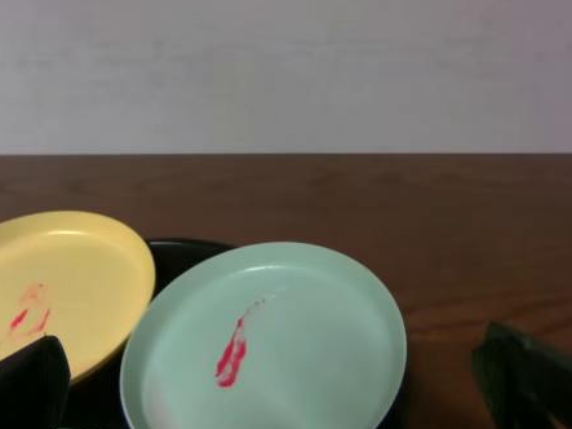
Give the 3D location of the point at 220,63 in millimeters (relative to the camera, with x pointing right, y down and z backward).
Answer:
(-88, -200, -550)

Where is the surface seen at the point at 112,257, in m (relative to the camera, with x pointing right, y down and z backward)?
(-0.149, 0.037, -0.351)

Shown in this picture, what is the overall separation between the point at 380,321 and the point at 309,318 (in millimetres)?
49

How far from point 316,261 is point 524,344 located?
252 millimetres

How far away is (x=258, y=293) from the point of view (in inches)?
12.63

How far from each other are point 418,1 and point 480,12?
7.4 centimetres

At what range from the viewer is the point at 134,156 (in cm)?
59.9

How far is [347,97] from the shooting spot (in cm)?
56.5

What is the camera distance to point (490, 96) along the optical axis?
1.816ft

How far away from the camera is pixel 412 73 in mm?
545

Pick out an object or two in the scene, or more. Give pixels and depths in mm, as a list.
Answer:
- yellow plate (20,296): 316 mm
- back mint-blue plate (265,348): 284 mm

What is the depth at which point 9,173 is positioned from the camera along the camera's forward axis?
1.848 feet

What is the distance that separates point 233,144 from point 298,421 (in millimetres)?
436

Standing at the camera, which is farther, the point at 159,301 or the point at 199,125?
the point at 199,125

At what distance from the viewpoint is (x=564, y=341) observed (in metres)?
0.31

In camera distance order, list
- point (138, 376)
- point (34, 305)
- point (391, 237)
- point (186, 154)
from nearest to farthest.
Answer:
point (138, 376) → point (34, 305) → point (391, 237) → point (186, 154)

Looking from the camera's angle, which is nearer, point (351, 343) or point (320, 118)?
point (351, 343)

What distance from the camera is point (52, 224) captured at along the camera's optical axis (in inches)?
14.52
